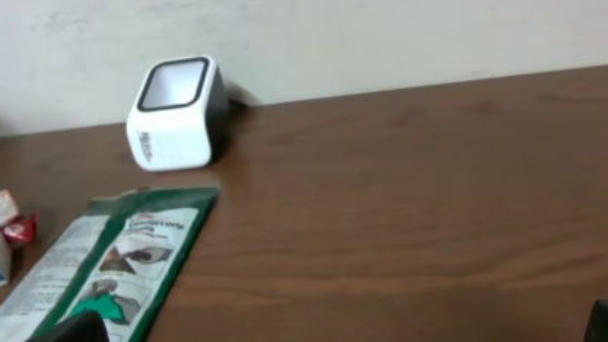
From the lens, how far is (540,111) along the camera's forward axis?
484 millimetres

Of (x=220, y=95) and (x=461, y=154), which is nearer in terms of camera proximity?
(x=461, y=154)

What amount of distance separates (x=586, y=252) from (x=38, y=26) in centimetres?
66.7

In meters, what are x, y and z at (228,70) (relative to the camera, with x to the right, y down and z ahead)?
(-0.097, -0.130, 0.624)

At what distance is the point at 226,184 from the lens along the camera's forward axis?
1.582 feet

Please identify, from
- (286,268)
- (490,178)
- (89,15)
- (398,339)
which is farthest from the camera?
(89,15)

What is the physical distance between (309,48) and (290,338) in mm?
390

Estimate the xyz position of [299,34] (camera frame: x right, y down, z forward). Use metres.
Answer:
(-0.004, -0.168, 0.585)

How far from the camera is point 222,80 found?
575mm

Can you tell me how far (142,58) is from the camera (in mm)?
633

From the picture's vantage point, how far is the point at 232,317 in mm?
327

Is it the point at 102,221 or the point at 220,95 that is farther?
the point at 220,95

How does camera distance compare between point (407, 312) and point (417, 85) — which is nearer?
point (407, 312)

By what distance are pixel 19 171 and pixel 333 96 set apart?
0.402 metres

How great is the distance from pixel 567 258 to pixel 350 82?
14.43 inches

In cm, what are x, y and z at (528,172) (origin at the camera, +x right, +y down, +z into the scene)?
(19.6, 0.1, 39.9)

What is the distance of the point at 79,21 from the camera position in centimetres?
61.9

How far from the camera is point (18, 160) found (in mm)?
637

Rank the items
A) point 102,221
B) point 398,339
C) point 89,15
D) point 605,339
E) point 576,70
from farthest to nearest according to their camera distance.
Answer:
point 89,15 > point 576,70 > point 102,221 > point 398,339 > point 605,339

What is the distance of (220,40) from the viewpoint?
0.603 m

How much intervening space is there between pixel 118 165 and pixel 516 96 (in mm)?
466

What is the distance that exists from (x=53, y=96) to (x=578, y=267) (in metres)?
0.674

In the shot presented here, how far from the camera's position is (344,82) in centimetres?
60.9
